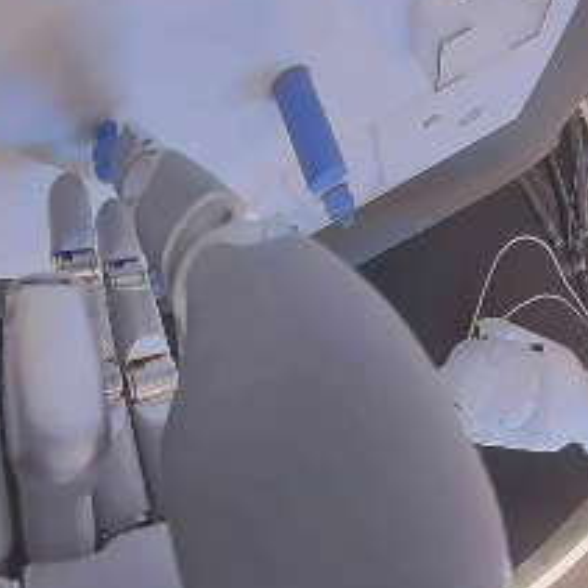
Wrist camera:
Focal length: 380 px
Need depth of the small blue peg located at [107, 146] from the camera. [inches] approximately 4.4 inches
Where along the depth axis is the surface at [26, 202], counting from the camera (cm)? approximately 14.4 centimeters
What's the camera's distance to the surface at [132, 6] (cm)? approximately 9.1 centimeters
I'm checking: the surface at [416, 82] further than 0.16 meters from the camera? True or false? true
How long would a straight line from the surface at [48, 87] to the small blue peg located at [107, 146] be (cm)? approximately 2.6 centimeters
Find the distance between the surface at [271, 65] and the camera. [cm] approximately 14.3 centimeters
